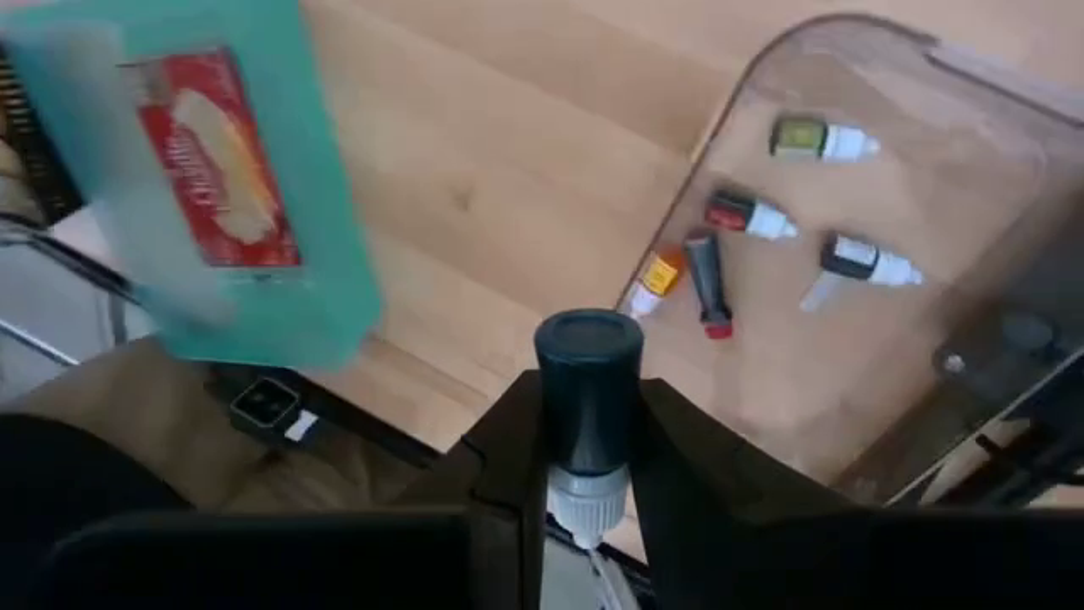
In the camera's frame, with x right, y up, z backward, what is the (x, y, z) position of the red label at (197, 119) in centimeters?
(-25.6, 13.8, -41.0)
